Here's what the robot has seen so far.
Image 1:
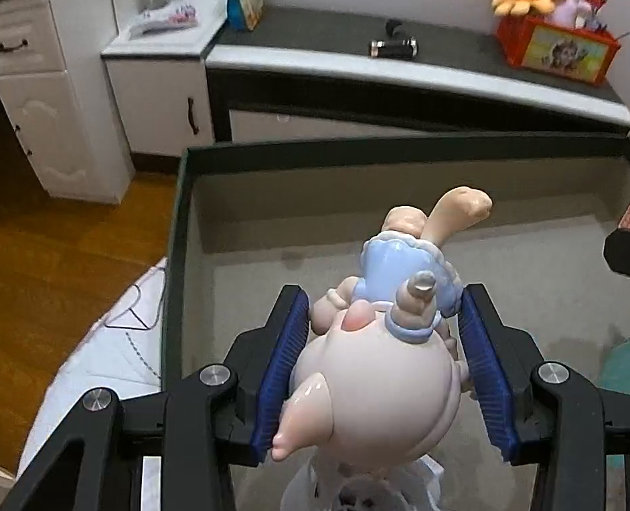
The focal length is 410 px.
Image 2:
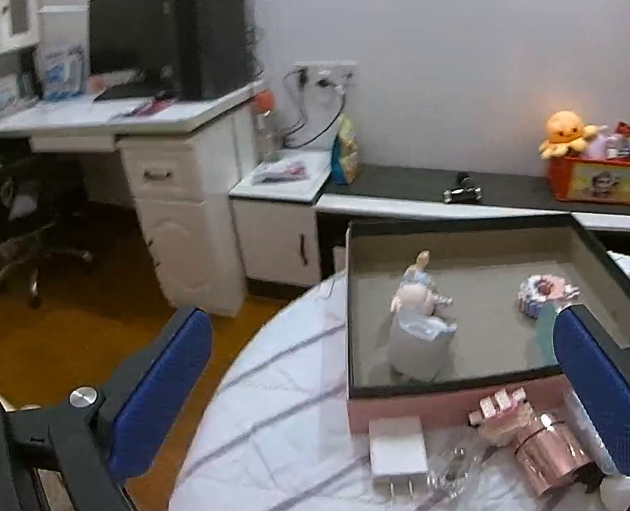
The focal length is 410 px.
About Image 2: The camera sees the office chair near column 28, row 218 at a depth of 57.7 in.
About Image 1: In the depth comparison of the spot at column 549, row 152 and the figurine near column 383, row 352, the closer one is the figurine near column 383, row 352.
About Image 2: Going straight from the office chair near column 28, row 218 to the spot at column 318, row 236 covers 49.7 in.
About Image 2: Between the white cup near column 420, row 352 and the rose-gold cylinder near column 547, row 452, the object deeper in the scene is the white cup.
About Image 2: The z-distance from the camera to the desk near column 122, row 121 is 45.8 in.
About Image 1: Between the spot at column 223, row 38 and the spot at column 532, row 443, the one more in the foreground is the spot at column 532, row 443.
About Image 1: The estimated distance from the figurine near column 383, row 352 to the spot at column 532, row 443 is 1.5 in.
